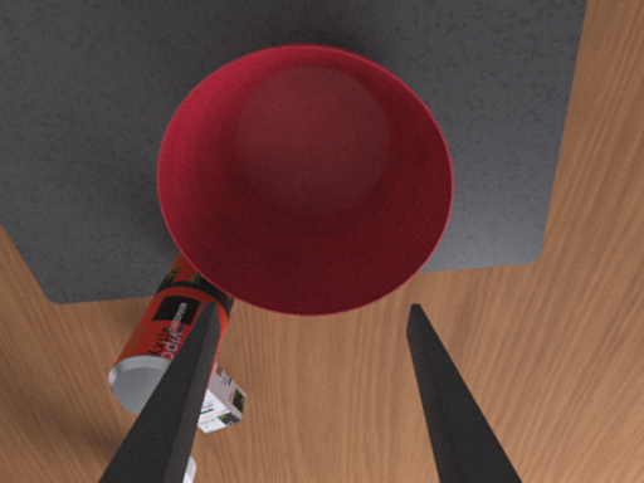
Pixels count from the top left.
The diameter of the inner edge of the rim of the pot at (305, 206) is 148mm.
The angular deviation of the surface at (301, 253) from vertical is 16°.
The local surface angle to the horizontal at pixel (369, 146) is 0°.
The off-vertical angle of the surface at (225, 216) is 15°.
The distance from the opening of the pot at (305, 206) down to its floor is 88mm.
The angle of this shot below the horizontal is 58°.
